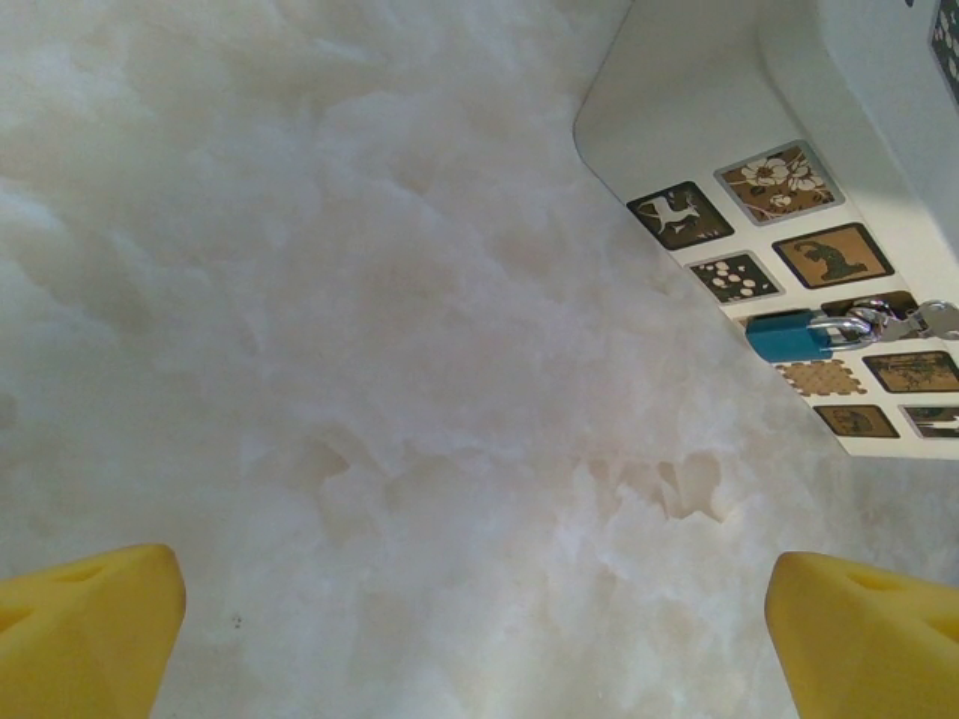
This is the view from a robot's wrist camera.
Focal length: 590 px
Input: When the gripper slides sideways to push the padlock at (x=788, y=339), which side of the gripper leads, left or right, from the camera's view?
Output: right
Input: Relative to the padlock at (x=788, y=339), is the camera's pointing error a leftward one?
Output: yes
